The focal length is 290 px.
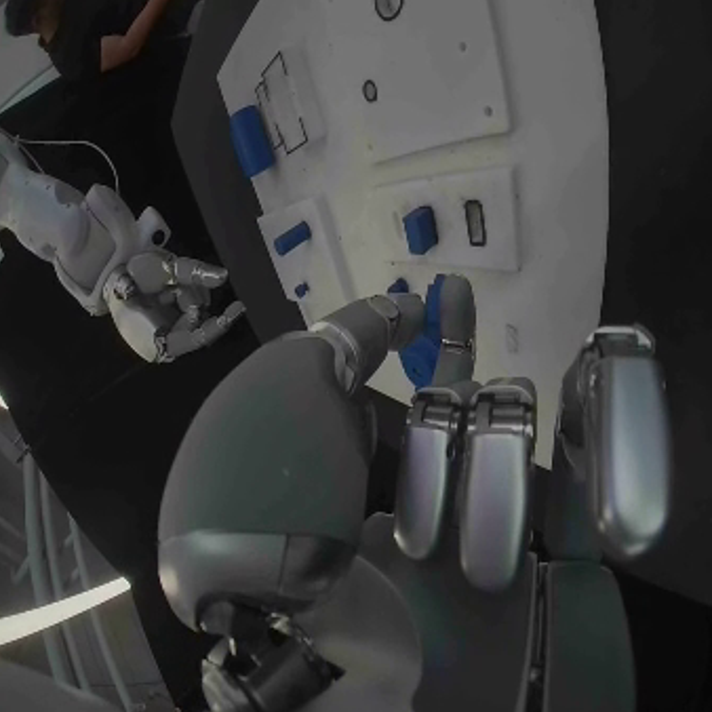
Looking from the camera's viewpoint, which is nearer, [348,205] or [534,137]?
[534,137]

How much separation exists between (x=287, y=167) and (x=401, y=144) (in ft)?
0.524

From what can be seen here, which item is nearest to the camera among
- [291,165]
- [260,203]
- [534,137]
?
[534,137]

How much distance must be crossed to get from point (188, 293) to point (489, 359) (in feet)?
1.048

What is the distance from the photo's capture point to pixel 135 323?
27.7 centimetres

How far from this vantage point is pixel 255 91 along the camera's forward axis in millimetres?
234

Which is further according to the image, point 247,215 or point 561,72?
point 247,215

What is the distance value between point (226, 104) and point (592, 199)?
0.401 meters

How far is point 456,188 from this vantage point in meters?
0.155

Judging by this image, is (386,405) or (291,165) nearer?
(291,165)

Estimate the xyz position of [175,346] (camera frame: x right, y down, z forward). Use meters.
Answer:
(-0.206, -0.008, 0.297)

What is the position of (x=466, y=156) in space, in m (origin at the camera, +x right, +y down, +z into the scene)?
(0.063, -0.095, 0.147)

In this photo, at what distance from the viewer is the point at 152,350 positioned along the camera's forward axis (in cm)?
29.2

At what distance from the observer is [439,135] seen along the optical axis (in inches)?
5.69

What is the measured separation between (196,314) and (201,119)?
30.3 cm

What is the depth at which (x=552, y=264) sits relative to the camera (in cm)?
13.7

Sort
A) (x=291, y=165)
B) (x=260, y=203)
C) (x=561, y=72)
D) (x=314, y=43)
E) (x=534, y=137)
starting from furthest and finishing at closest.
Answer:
(x=260, y=203), (x=291, y=165), (x=314, y=43), (x=534, y=137), (x=561, y=72)

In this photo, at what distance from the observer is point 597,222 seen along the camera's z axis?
4.25 inches

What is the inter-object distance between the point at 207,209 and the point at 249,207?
23.8 centimetres

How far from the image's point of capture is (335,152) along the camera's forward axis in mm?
220

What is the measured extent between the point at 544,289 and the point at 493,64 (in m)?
0.106

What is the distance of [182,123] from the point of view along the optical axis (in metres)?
0.461

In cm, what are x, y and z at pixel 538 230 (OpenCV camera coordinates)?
(10.1, -5.7, 13.5)
